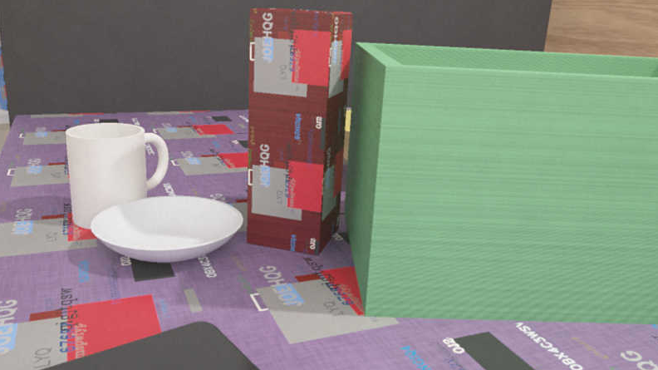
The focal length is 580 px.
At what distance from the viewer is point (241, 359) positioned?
12.92 inches

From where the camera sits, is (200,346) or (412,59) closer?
(200,346)

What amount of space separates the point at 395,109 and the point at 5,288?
0.979 feet

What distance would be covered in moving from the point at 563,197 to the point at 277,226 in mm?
227

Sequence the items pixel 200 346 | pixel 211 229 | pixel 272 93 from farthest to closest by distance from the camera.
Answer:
pixel 211 229, pixel 272 93, pixel 200 346

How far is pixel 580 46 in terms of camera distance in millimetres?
1236

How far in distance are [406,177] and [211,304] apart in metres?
0.161

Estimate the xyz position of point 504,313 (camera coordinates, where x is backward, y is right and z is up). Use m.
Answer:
(-0.401, 0.122, -0.089)

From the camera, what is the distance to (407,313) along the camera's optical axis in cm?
39.7

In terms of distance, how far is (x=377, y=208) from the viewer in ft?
1.223

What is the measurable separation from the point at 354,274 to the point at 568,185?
17.3 cm

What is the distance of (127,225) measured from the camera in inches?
19.64

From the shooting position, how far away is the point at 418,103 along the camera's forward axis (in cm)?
35.3

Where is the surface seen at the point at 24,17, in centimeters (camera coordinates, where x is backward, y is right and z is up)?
(-90.3, -48.1, 26.5)

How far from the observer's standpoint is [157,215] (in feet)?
1.710

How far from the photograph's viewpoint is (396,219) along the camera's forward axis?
37.6 cm

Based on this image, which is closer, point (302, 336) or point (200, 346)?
point (200, 346)
